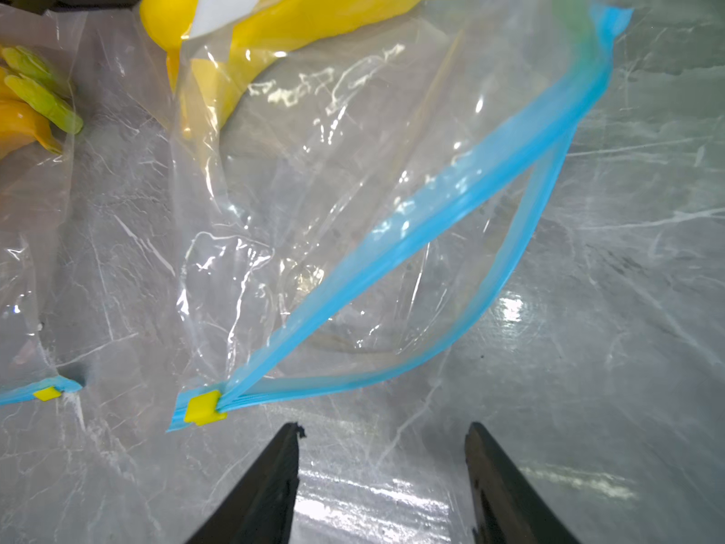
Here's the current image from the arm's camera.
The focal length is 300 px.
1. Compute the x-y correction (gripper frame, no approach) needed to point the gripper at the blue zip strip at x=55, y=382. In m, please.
Left by 0.213 m, then down by 0.063 m
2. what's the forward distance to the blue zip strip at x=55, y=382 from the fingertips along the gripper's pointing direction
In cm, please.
8.0 cm
